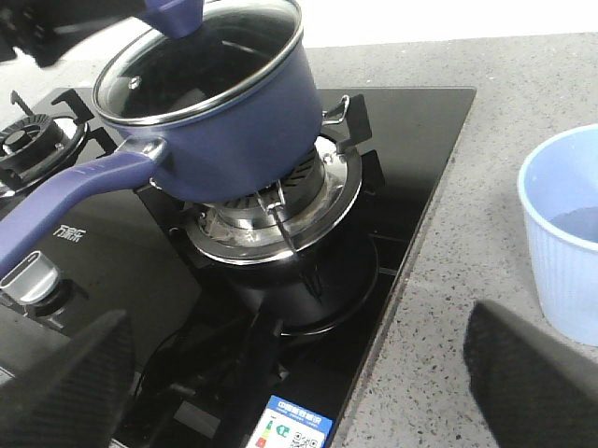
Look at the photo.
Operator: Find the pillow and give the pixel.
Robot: Not visible
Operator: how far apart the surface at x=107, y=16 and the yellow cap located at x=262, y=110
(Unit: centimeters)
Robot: Not visible
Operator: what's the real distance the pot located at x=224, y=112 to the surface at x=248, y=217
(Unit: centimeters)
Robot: 11.9 cm
